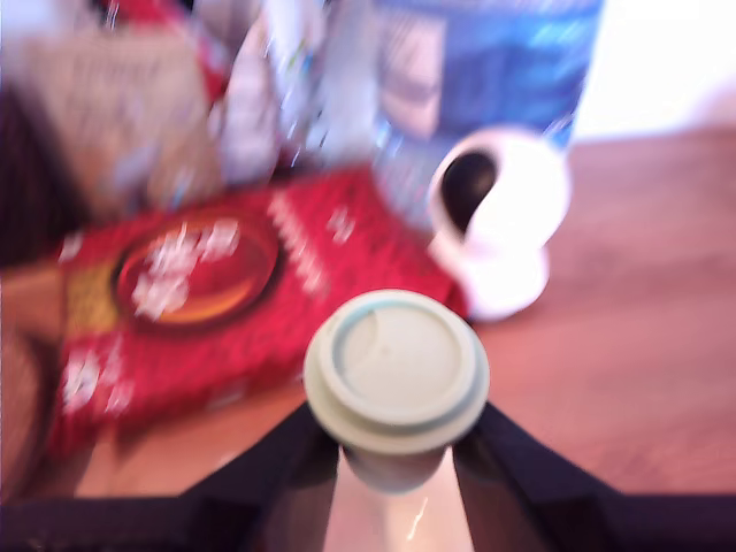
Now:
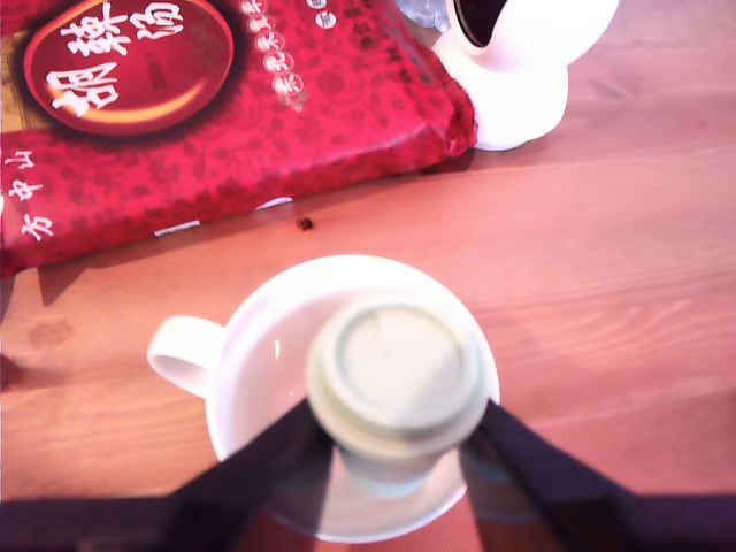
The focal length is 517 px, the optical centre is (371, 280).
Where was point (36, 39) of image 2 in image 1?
[126, 266]
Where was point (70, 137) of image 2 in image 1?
[148, 335]
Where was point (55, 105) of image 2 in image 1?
[138, 312]
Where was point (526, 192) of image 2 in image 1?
[521, 353]
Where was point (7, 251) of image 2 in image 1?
[92, 427]
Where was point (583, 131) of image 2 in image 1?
[567, 299]
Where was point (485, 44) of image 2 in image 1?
[467, 239]
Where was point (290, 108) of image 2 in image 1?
[316, 301]
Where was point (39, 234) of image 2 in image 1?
[118, 411]
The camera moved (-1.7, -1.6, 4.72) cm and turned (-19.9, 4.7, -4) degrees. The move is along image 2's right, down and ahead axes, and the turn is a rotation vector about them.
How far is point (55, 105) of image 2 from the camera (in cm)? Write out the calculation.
In image 1: (138, 312)
Lens distortion: small
Without the rotation = (138, 312) rotated by (19.9, -4.7, 4) degrees = (77, 106)
Parallax in x = 77 - 55 = 22 px
Pixels from centre = 77 - 371 = -294 px
Depth = (focal length · move right - pixels from centre · move ahead) / parallax = (517 · (-1.7) - (-294) · 4.72) / 22 = (-878.9 - (-1387.68)) / 22 = 508.78 / 22 = 23.1 cm
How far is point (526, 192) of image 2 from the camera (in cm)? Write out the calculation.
In image 1: (521, 353)
Lens distortion: small
Without the rotation = (521, 353) rotated by (19.9, -4.7, 4) degrees = (478, 181)
Parallax in x = 478 - 526 = -48 px
Pixels from centre = 478 - 371 = 107 px
Depth = (focal length · move right - pixels from centre · move ahead) / parallax = (517 · (-1.7) - 107 · 4.72) / (-48) = (-878.9 - 505.04) / (-48) = -1383.94 / (-48) = 28.8 cm
